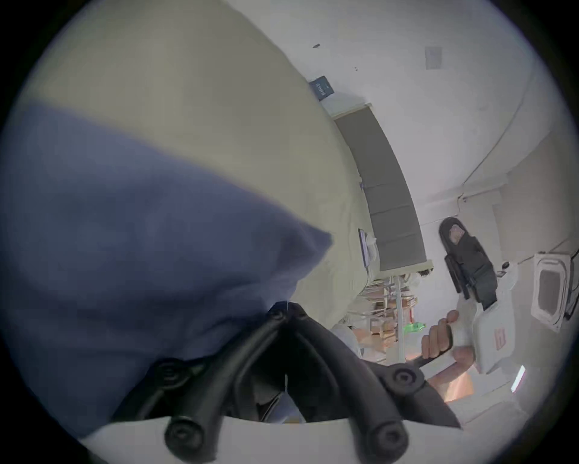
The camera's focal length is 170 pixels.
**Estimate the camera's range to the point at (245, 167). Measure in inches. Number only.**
7.0

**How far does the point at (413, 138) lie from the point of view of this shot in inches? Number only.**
54.4

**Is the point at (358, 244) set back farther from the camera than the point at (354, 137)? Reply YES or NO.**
NO

